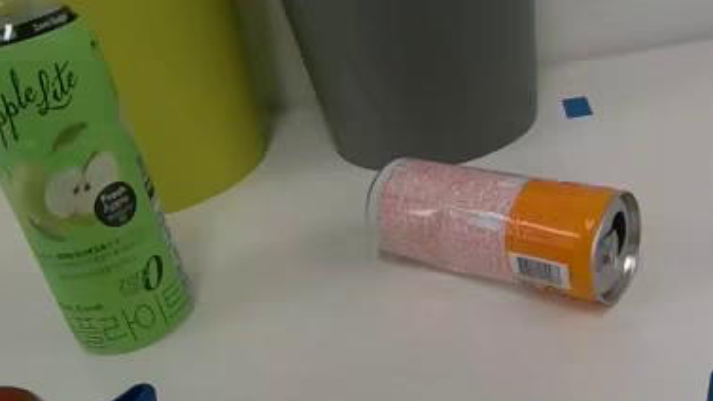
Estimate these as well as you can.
[request] Hit the green bottle at (80,173) from its right side, as seen in the image: would it move toward the picture's middle?
[reply] No
[request] Which way should I slide the crop box to centre the green bottle at (80,173), right or left?
[reply] Left
